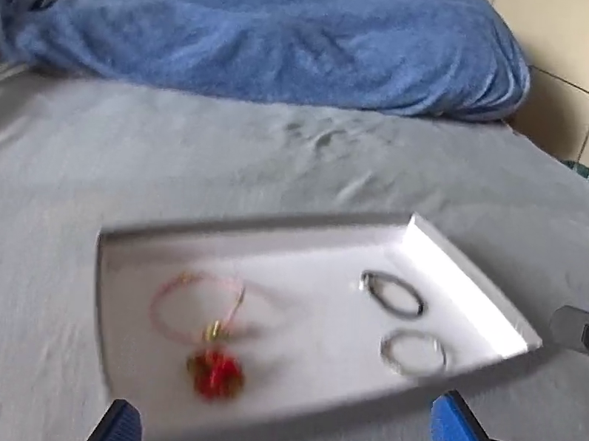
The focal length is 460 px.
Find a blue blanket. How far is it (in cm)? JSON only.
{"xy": [274, 27], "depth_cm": 88.0}
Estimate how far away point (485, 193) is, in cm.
64.1
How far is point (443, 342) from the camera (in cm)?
33.6
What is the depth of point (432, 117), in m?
1.011
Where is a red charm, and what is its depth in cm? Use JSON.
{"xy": [214, 371], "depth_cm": 26.2}
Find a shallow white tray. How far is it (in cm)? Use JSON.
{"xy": [459, 271], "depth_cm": 38.0}
